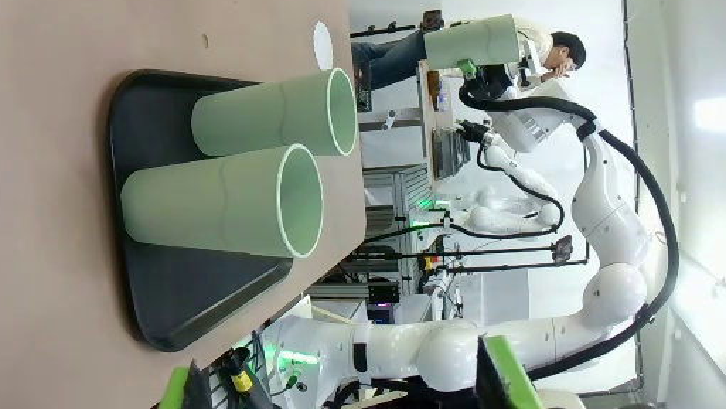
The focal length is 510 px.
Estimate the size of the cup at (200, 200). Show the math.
True size ≈ 17.0 cm
Endpoints: (121, 200), (321, 200)
Size in pixels = 321 − 121 = 200 px
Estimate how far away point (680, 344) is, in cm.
317.4
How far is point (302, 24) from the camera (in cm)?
88.5
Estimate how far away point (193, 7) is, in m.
0.54
